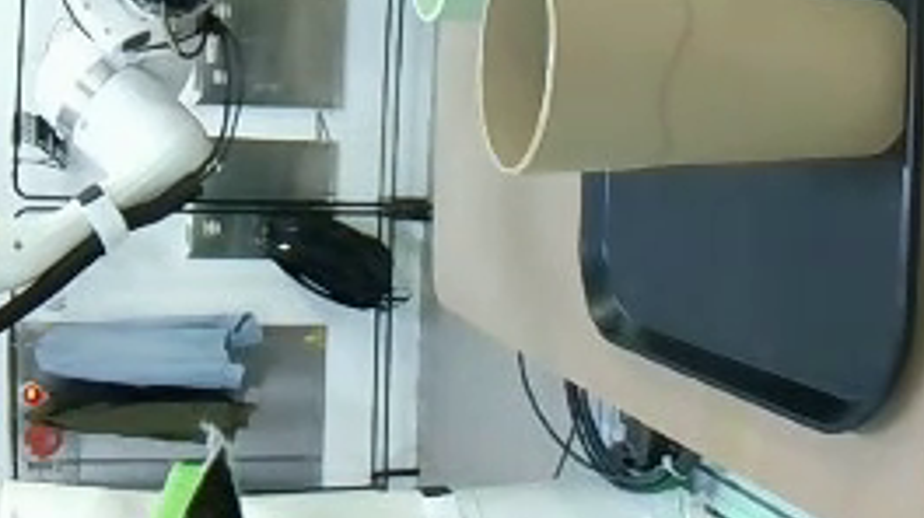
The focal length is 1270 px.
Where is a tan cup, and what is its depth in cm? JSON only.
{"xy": [614, 61], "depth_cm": 43.1}
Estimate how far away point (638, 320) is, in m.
0.733
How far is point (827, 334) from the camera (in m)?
0.544
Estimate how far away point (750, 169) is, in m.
0.616
